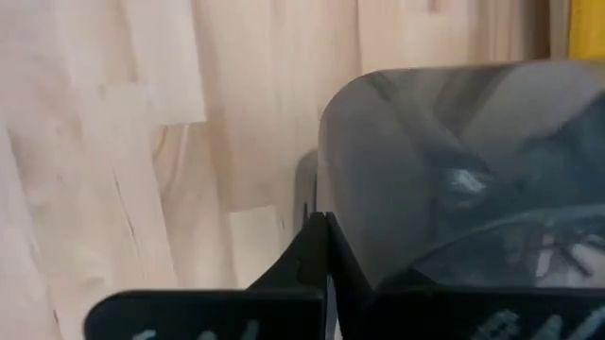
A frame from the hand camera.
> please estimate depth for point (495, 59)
31.4 centimeters
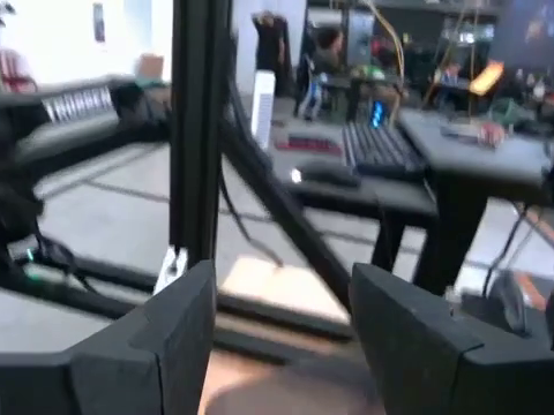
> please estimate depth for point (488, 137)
79.5 centimeters
